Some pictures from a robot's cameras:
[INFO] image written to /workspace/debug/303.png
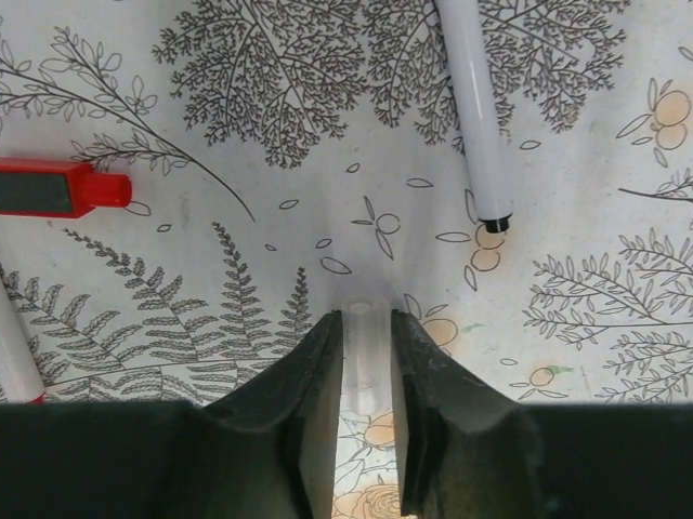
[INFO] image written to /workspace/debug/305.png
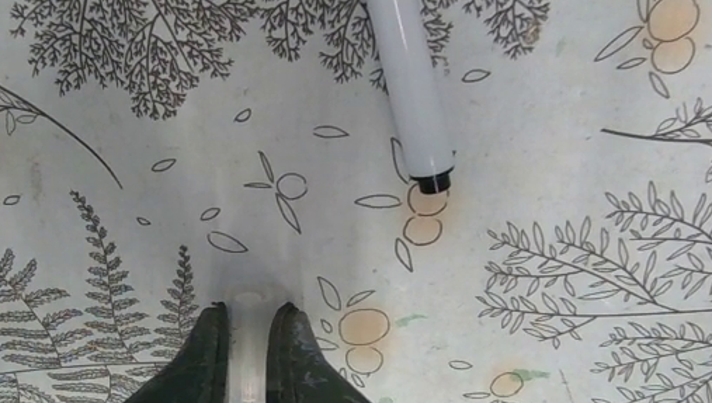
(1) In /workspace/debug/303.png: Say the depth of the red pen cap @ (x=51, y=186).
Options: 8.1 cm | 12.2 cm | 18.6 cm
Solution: 12.2 cm
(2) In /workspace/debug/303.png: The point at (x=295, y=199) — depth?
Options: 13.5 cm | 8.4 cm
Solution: 13.5 cm
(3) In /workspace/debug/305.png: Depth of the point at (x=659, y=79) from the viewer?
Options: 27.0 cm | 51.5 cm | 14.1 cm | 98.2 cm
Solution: 14.1 cm
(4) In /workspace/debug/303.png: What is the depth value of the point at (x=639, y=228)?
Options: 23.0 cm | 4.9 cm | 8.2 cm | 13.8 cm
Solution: 13.8 cm
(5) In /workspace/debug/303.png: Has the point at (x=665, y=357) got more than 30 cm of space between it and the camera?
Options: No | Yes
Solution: No
